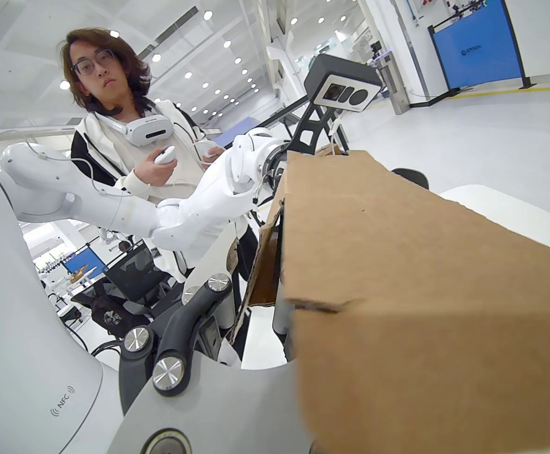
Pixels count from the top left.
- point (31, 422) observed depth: 22 cm
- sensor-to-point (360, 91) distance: 21 cm
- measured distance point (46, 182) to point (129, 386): 49 cm
